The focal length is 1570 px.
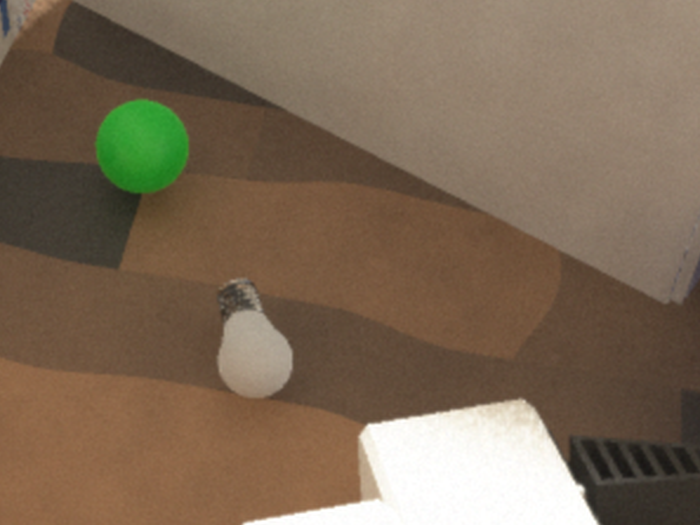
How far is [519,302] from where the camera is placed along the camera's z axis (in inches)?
25.93

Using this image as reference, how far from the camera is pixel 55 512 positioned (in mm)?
580

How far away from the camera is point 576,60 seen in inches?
23.75

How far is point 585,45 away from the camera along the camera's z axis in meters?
0.596

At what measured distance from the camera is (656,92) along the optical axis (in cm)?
59.2

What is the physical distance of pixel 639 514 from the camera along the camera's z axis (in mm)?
445

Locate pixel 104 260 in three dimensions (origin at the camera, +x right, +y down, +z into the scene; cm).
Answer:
(-10.3, -0.1, 65.8)

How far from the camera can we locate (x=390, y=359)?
25.03 inches

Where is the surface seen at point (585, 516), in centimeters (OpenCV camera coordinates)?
(6.2, 6.7, 41.9)

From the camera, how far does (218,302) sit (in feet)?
2.126

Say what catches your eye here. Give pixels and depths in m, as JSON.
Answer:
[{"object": "bulb", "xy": [251, 344], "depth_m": 0.600}, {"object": "ball", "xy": [142, 147], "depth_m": 0.654}]
